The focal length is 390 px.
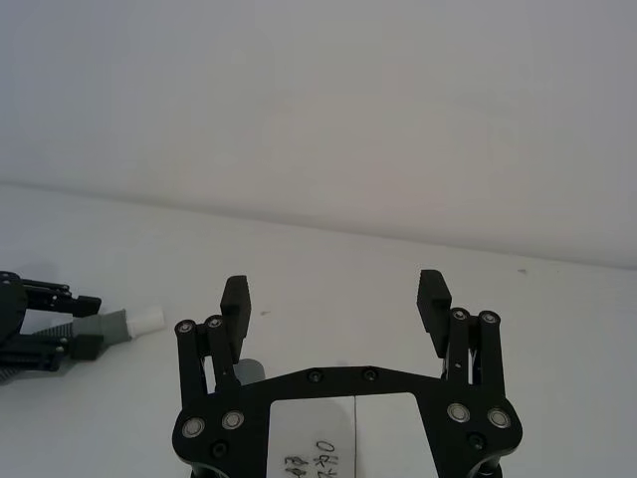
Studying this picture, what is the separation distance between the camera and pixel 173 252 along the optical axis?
41.6 centimetres

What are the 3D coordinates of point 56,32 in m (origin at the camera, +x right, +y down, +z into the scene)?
(-0.299, -0.234, 0.438)

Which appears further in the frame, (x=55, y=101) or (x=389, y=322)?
(x=55, y=101)

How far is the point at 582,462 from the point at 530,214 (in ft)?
0.894

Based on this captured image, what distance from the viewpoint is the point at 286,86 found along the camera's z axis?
0.425 meters

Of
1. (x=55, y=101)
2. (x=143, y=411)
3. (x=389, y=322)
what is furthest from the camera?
(x=55, y=101)

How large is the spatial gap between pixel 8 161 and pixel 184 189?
265 millimetres

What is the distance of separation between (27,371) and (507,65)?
49.1 centimetres

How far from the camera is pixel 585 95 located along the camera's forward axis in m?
0.382

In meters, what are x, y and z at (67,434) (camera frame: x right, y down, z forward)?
(-0.163, 0.126, 0.250)

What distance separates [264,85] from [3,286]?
0.302 metres

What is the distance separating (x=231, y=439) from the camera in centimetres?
10.0

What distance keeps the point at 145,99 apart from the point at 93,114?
80mm

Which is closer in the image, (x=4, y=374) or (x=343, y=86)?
(x=4, y=374)

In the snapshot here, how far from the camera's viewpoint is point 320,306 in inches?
14.17

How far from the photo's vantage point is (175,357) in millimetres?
305

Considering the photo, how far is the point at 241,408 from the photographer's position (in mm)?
109

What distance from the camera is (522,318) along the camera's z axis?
0.361 m

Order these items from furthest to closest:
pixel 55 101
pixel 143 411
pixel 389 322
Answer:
pixel 55 101 > pixel 389 322 > pixel 143 411

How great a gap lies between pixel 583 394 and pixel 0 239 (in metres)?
0.572

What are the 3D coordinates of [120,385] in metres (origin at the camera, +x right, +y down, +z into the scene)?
(-0.144, 0.106, 0.280)

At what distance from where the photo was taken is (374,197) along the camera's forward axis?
1.557 ft

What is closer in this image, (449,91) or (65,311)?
(65,311)
